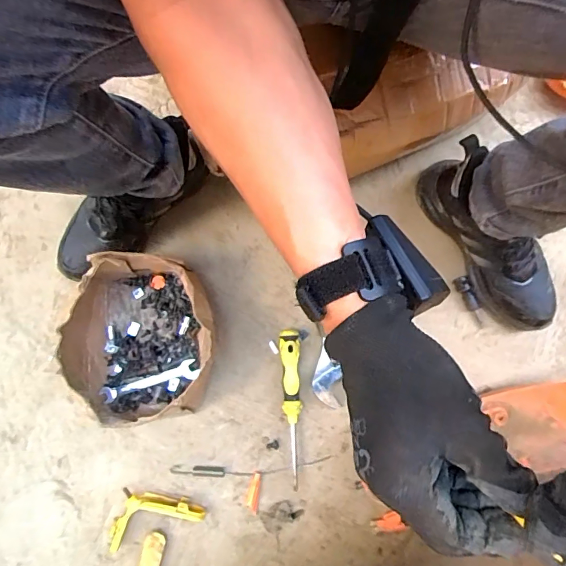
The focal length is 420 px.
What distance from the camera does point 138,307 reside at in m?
0.591

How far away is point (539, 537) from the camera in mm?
196

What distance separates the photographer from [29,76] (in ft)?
0.770

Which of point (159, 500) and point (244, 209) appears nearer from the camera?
point (159, 500)

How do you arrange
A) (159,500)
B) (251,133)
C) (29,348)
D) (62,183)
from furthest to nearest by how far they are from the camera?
(29,348) → (159,500) → (62,183) → (251,133)

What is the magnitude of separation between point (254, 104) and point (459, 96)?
34.7 centimetres

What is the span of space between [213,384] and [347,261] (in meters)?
0.396

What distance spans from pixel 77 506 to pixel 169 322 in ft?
0.874

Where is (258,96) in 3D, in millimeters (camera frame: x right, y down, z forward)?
(-13, -104, 233)

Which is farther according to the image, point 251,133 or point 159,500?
point 159,500

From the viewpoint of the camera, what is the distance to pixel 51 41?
22.9 cm

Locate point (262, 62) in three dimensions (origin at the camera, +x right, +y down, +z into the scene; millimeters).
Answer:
(-11, -124, 235)

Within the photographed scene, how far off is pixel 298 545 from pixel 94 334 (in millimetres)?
389

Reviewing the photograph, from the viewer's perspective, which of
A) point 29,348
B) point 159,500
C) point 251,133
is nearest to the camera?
point 251,133

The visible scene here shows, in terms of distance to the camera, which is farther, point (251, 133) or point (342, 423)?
point (342, 423)

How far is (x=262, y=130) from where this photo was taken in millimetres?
235

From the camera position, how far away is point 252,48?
9.19 inches

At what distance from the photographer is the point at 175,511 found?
52.4cm

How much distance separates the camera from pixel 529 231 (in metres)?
0.462

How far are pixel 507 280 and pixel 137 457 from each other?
1.785 feet

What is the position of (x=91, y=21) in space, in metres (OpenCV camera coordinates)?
(-0.110, -0.151, 0.241)

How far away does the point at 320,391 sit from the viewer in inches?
22.32

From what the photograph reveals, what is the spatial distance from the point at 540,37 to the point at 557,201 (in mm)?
151
